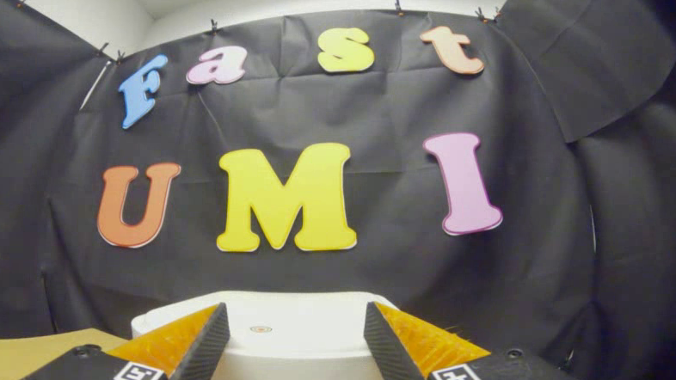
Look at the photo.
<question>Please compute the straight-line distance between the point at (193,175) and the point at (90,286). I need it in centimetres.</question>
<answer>56.7 centimeters.</answer>
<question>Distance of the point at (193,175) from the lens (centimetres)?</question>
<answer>71.8 centimeters.</answer>
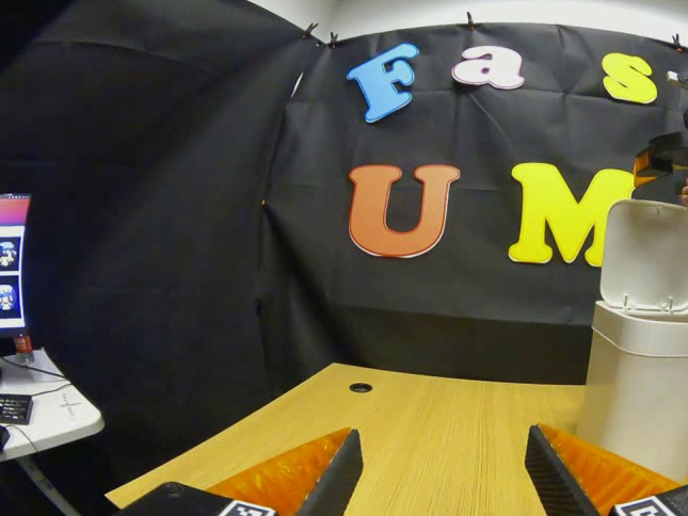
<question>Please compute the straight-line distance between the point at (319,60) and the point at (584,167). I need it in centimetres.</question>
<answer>94.9 centimeters.</answer>
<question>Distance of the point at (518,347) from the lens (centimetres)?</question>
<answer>71.8 centimeters.</answer>
